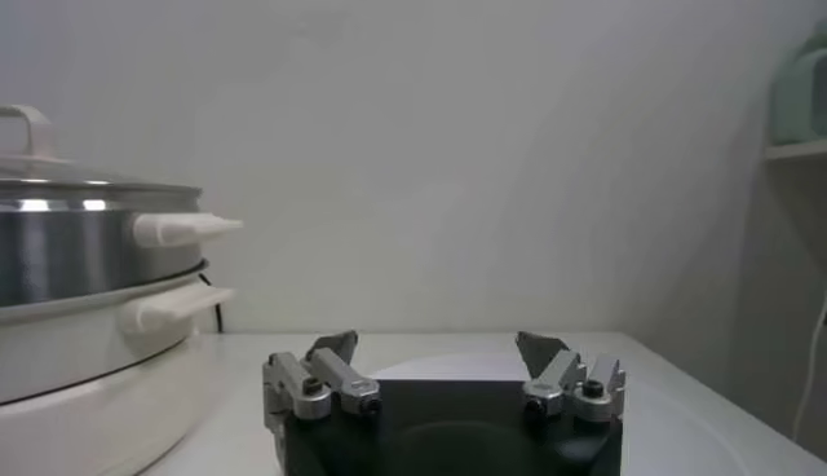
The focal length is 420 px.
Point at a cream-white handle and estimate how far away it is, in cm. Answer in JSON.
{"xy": [153, 311], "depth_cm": 29.0}
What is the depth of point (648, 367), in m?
0.526
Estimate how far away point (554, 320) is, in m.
0.677
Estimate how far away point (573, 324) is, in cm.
67.8
